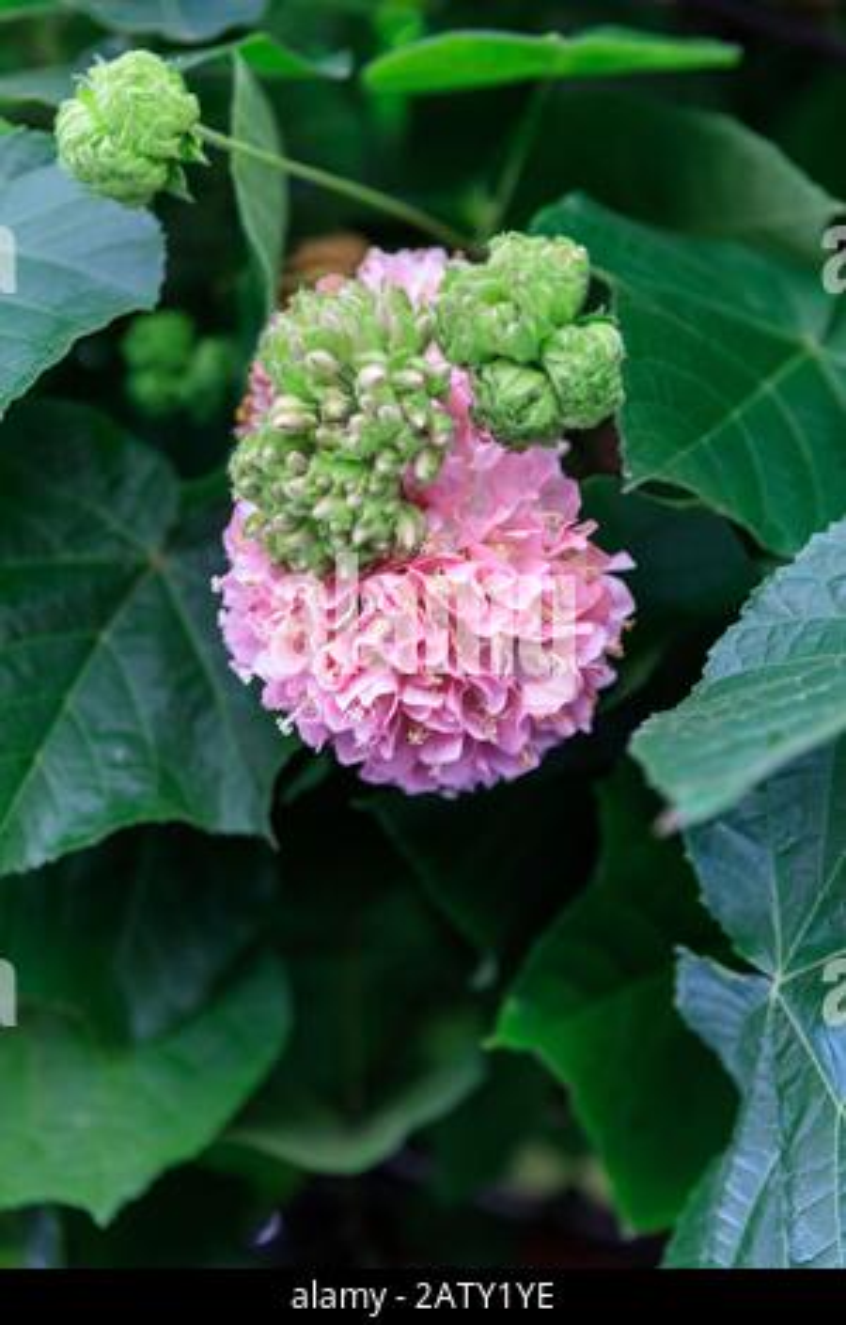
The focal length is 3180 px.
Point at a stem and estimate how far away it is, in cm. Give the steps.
Position in the image: (342, 187)
Opposite edges: (201, 131), (469, 241)
Size in the image = √((469 - 201)² + (241 - 131)²) = 290 px
Actual size ≈ 8.5 cm
Distance = focal length × actual size / size in the image = 3180 × 8.5 / 290 = 93.2 cm
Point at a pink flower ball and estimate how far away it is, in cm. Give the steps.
Position in the image: (438, 618)
Opposite edges: (320, 748), (562, 477)
Size in the image = √((562 - 320)² + (748 - 477)²) = 363 px
Actual size ≈ 9.0 cm
Distance = focal length × actual size / size in the image = 3180 × 9.0 / 363 = 78.8 cm
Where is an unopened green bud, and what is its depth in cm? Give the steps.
Position in the image: (345, 427)
Opposite edges: (317, 568), (370, 291)
Size in the image = √((370 - 317)² + (568 - 291)²) = 282 px
Actual size ≈ 6.8 cm
Distance = focal length × actual size / size in the image = 3180 × 6.8 / 282 = 76.7 cm
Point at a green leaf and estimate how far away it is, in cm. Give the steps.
Position in the image: (624, 1016)
Opposite edges: (618, 773), (647, 1224)
Size in the image = √((647 - 618)² + (1224 - 773)²) = 452 px
Actual size ≈ 13.5 cm
Distance = focal length × actual size / size in the image = 3180 × 13.5 / 452 = 95.0 cm
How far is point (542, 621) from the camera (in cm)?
78.2
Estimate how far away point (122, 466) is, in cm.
94.6
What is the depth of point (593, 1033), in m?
0.947
